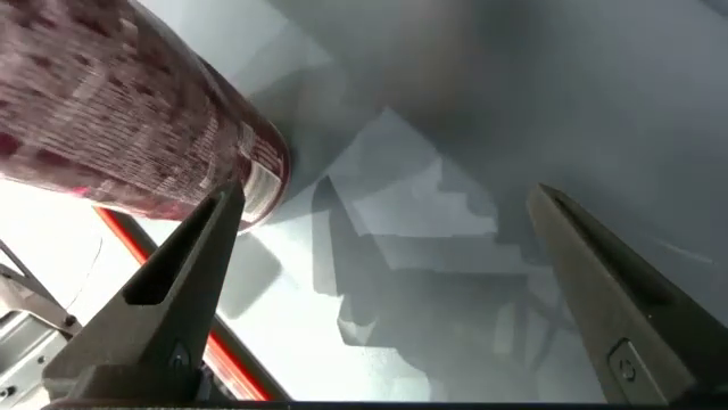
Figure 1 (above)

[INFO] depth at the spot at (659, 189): 8 inches
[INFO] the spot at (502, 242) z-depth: 8 inches
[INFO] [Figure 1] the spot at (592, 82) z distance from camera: 8 inches
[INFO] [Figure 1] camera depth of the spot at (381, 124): 8 inches
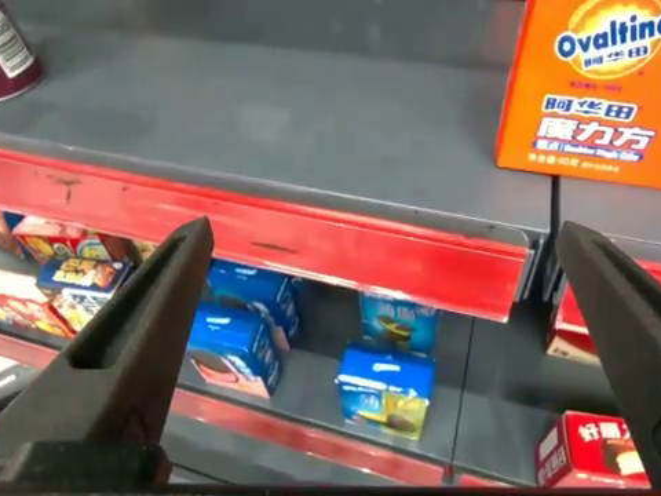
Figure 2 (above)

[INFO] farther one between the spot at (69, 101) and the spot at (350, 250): the spot at (69, 101)
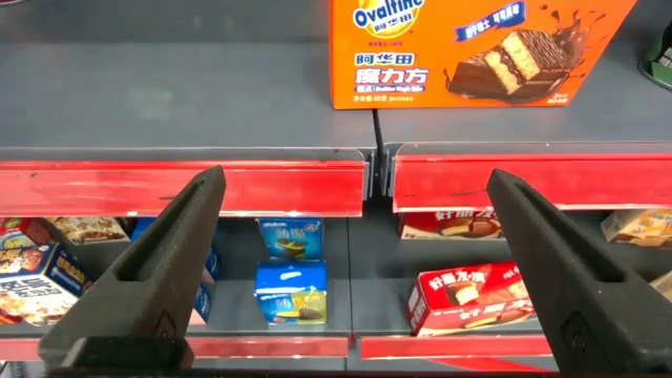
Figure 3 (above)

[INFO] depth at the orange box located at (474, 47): 9 inches
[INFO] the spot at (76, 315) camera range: 3 inches
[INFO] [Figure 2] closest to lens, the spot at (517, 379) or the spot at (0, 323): the spot at (517, 379)
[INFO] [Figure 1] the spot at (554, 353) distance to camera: 7 inches
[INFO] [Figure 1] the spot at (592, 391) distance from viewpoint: 7 inches
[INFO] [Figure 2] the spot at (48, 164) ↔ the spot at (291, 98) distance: 6 inches
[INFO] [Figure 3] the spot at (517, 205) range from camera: 4 inches
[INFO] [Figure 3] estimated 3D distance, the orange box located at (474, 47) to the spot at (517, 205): 6 inches
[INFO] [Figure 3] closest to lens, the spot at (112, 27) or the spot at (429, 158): the spot at (429, 158)
